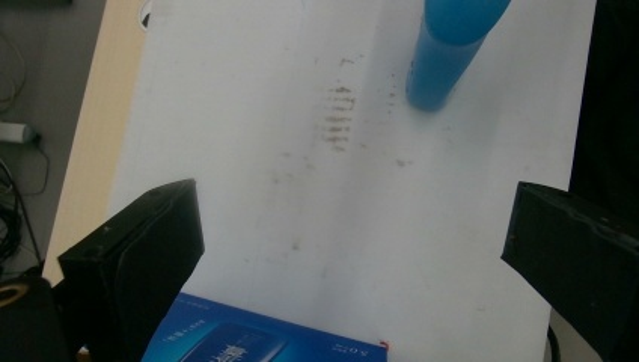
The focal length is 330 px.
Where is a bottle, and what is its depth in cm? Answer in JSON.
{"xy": [458, 20], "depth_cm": 19.4}
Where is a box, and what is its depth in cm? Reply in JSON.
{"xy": [210, 331], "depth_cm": 28.7}
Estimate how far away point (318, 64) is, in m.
0.370
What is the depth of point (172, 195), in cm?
8.0
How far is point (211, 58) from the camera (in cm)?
39.6
